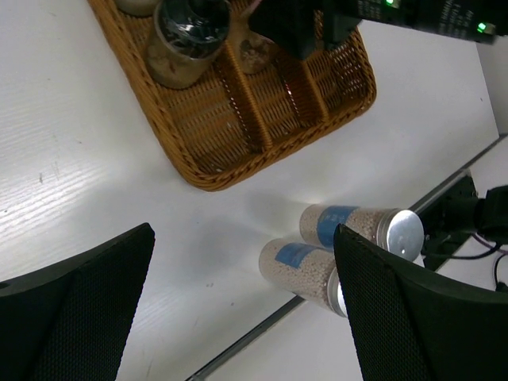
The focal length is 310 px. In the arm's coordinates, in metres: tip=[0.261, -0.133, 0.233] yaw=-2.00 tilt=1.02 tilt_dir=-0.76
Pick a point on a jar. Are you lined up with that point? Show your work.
Jar: at (395, 229)
Where the gripper would land if lowered vertically: (158, 217)
Offset right in the image ≈ 0.205 m
Offset up in the image ≈ -0.011 m
Image right, in the arm's axes = (cos(yaw), sin(yaw)) = (cos(-2.00), sin(-2.00)) = (-0.416, -0.909)
Image up, in the arm's axes = (-sin(yaw), cos(yaw)) = (0.909, -0.416)
Move = offset right × image right + offset up × image up = 0.205 × (-0.416, -0.909) + (-0.011) × (0.909, -0.416) = (-0.095, -0.182) m
Target = tip + move = (0.261, -0.133) + (-0.095, -0.182) = (0.166, -0.315) m
Length of the move = √((-0.095)² + (-0.182)²) = 0.205 m
Lined up (within 0.02 m)? 0.205 ≥ 0.02, so no
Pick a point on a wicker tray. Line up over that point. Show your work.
Wicker tray: at (226, 127)
Where the gripper would land if lowered vertically: (158, 217)
Offset right in the image ≈ 0.078 m
Offset up in the image ≈ 0.109 m
Image right, in the arm's axes = (cos(yaw), sin(yaw)) = (cos(-2.00), sin(-2.00)) = (-0.416, -0.909)
Image up, in the arm's axes = (-sin(yaw), cos(yaw)) = (0.909, -0.416)
Move = offset right × image right + offset up × image up = 0.078 × (-0.416, -0.909) + 0.109 × (0.909, -0.416) = (0.067, -0.116) m
Target = tip + move = (0.261, -0.133) + (0.067, -0.116) = (0.328, -0.249) m
Length of the move = √(0.067² + (-0.116)²) = 0.134 m
Lined up before the move (within 0.02 m)? 0.134 ≥ 0.02, so no
